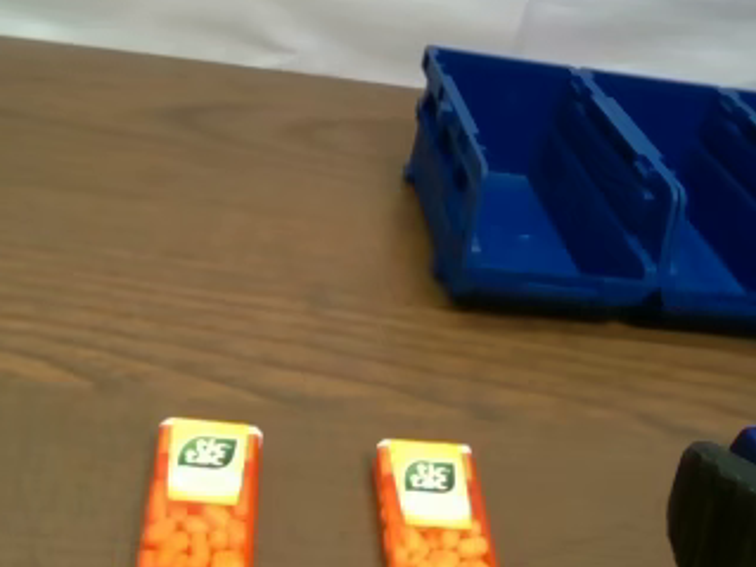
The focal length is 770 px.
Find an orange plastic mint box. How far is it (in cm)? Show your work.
Pixel: (202, 489)
Edges: (149, 506), (255, 516)
Apparent size = √((255 - 149)² + (516 - 506)²) = 106 px
Actual size ≈ 3.7 cm
Distance = focal length · actual size / apparent size = 770 · 3.7 / 106 = 26.9 cm
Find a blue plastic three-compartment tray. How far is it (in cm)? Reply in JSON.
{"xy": [629, 193], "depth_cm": 39.3}
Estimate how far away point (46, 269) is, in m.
0.377
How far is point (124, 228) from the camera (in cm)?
41.4
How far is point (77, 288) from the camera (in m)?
0.368
